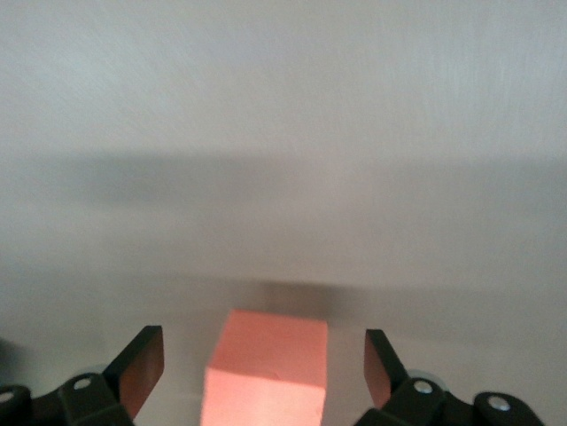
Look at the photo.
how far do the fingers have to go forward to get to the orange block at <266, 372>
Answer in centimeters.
0.8

